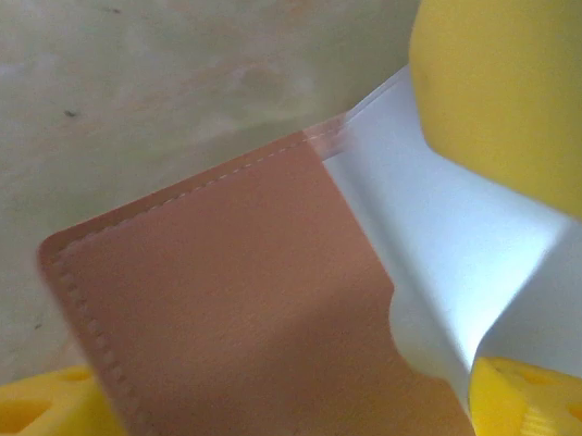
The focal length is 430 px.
In end-effector coordinates, the vertical delta from the gripper's pointing axis to the holder at (249, 327) is 0.014 m up.
My fingers reach the pale sheet at (444, 239) once I move 0.032 m to the right, 0.019 m up and 0.017 m forward.
With respect to the gripper tips, the lateral displacement of the holder at (249, 327) is 0.011 m to the left.
